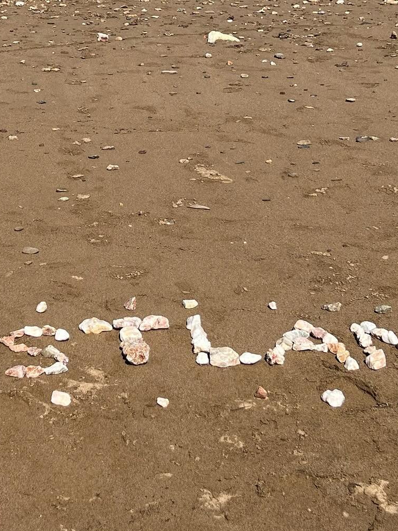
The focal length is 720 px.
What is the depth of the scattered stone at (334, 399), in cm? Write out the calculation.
Edges: (321, 398), (345, 398)
Physical size ~ 11.8 cm
Apparent size = 345 - 321 = 24 px
Depth = focal length * physical size / apparent size = 720 * 11.8 / 24 = 354.0 cm
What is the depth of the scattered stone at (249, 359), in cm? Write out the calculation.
Edges: (239, 356), (261, 359)
Physical size ~ 11.9 cm
Apparent size = sqrt((261 - 239)**2 + (359 - 356)**2) = 22 px
Depth = focal length * physical size / apparent size = 720 * 11.9 / 22 = 389.5 cm
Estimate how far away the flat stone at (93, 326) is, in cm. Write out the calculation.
Edges: (78, 325), (112, 326)
Physical size ~ 19.1 cm
Apparent size = sqrt((112 - 78)**2 + (326 - 325)**2) = 34 px
Depth = focal length * physical size / apparent size = 720 * 19.1 / 34 = 404.5 cm
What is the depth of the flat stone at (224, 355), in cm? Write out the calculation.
Edges: (209, 356), (239, 356)
Physical size ~ 15.9 cm
Apparent size = 239 - 209 = 30 px
Depth = focal length * physical size / apparent size = 720 * 15.9 / 30 = 381.6 cm
